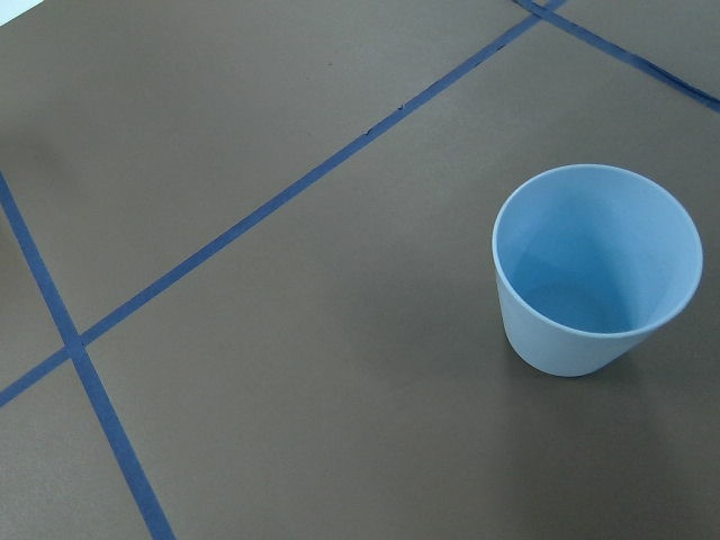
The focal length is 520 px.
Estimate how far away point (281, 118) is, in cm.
38.6
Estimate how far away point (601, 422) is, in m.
0.248
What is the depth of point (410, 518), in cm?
24.4
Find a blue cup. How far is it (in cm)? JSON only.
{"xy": [599, 250], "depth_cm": 25.0}
